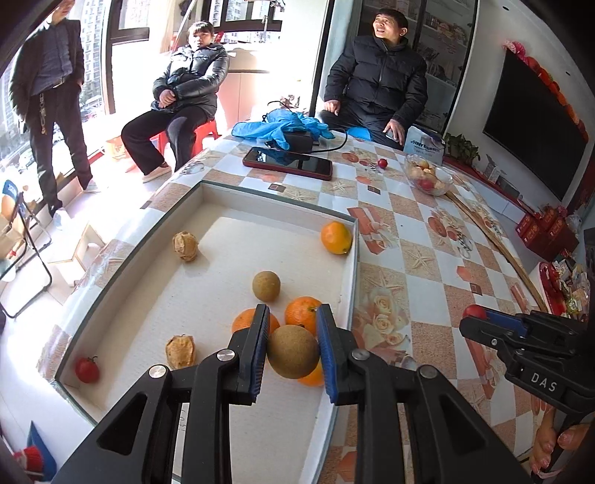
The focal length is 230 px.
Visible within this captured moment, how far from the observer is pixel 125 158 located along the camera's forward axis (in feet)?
4.01

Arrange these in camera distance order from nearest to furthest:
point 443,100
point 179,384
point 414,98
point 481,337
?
point 179,384 → point 481,337 → point 414,98 → point 443,100

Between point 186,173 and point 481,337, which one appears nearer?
point 481,337

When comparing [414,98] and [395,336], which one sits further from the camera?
[414,98]

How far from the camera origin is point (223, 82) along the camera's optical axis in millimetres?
1331

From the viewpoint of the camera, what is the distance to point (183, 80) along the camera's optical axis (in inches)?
37.73

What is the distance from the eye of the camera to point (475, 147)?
1.50 meters

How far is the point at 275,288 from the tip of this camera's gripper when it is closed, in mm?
68

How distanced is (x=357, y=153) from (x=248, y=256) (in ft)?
1.32

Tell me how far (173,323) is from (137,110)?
1.93 meters

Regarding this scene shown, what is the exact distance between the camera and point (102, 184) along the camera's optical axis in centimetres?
116.2

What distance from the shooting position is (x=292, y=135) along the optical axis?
1.376 ft

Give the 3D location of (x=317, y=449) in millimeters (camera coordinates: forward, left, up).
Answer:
(112, -17, -131)

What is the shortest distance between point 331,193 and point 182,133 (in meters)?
1.07

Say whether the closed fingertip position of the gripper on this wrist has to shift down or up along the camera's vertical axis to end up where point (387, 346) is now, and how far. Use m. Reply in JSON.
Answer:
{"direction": "down", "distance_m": 0.053}

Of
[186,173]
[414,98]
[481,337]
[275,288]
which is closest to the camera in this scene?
[481,337]

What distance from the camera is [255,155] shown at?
39.1 cm

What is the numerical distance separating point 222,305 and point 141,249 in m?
0.10

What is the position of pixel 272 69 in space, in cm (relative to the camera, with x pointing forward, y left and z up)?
(121.2, 14.2, 129.2)

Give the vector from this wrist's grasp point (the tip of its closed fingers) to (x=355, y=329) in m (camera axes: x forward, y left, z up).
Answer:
(0.072, -0.060, -0.036)

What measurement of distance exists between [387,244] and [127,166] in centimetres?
177.4

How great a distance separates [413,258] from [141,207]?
38.4cm

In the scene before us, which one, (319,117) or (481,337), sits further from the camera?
(319,117)

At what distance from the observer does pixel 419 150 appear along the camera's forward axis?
1410 millimetres

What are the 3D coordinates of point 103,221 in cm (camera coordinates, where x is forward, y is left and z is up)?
(95.3, 106.1, 18.3)

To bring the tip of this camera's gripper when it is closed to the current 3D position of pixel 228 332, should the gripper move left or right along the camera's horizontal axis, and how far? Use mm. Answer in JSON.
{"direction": "left", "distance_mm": 54}

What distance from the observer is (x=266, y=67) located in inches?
47.73
